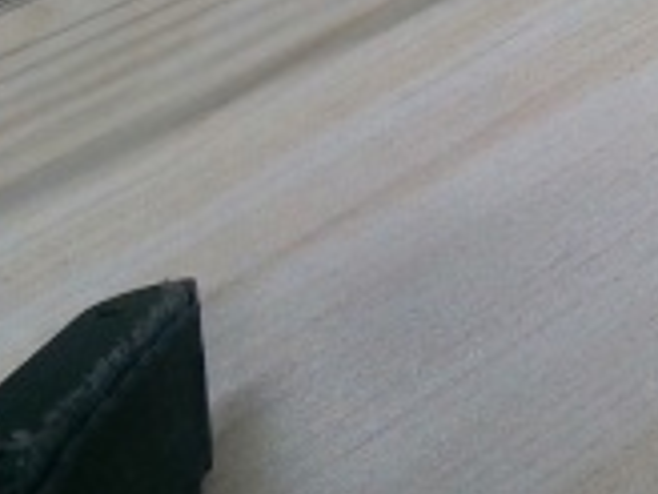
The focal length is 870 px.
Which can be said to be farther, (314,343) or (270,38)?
(270,38)

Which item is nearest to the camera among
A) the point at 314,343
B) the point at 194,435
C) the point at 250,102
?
the point at 194,435

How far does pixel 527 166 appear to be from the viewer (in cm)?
12.5

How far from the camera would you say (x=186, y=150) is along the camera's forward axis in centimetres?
13.4

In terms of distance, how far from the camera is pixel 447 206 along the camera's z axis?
12.3cm

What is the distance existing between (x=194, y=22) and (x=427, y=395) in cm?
7.5

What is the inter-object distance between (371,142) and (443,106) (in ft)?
0.04

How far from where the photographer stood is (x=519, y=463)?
104 millimetres

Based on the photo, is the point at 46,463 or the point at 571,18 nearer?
the point at 46,463

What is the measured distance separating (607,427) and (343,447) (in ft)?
0.11

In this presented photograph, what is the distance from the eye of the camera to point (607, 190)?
0.12m

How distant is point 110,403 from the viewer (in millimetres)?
74

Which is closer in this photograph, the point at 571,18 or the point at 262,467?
the point at 262,467

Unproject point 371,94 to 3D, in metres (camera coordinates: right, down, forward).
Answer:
(0.007, -0.023, 0.135)

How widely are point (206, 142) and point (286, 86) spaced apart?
1.5 cm

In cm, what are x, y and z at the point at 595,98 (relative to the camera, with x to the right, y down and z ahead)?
(4.1, -2.3, 13.0)

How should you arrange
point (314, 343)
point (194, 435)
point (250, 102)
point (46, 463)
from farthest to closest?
point (250, 102), point (314, 343), point (194, 435), point (46, 463)

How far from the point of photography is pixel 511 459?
0.10 meters

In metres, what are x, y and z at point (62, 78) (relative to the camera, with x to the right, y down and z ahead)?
(-0.041, -0.026, 0.144)

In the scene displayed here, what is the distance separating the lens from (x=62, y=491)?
65mm

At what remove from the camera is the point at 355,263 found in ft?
0.40

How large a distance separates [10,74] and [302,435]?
0.253 feet
